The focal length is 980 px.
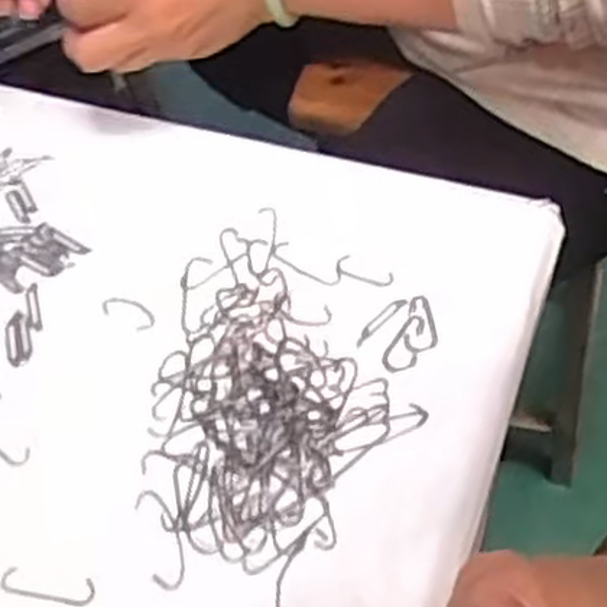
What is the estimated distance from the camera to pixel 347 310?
525mm

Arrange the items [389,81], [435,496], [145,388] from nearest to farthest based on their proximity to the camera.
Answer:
[435,496] → [145,388] → [389,81]

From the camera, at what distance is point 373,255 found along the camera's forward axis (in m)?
0.54

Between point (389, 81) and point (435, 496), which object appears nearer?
point (435, 496)

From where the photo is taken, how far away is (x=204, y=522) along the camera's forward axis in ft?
1.53

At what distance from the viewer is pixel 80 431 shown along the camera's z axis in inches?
19.79

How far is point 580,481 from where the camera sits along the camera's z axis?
4.244 ft

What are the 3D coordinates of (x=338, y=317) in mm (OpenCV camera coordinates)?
(20, 8, 523)

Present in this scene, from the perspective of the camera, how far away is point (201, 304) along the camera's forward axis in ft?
1.76

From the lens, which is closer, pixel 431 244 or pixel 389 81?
pixel 431 244

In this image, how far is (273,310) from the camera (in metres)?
0.53

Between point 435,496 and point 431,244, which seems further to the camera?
point 431,244

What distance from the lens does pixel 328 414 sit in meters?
0.49

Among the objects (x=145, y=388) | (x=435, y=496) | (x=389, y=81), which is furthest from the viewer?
(x=389, y=81)

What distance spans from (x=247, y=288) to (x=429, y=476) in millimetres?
148

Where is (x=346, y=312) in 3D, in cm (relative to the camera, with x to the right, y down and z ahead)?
(2.4, 0.5, 52.4)

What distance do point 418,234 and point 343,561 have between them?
0.613ft

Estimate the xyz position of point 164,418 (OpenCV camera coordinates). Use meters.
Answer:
(-0.069, 0.058, 0.502)

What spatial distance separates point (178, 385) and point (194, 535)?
0.272 ft

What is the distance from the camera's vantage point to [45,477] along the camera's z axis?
48.9 cm

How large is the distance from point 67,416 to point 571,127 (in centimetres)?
36.8

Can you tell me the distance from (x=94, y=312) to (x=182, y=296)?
48mm

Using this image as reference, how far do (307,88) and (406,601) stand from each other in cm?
52.6
